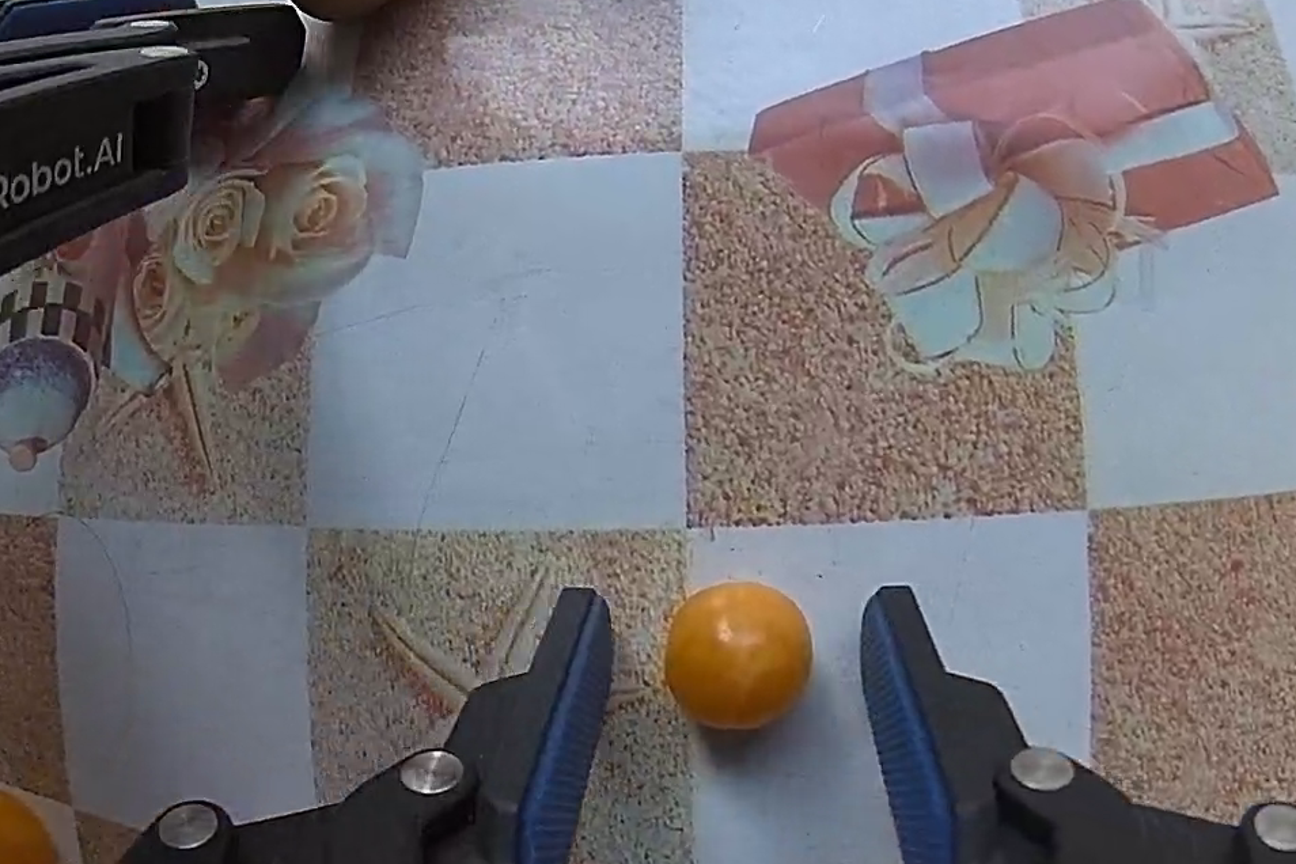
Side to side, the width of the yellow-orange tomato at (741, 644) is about 2.1 centimeters.
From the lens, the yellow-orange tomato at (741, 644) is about 11.1 centimeters away.
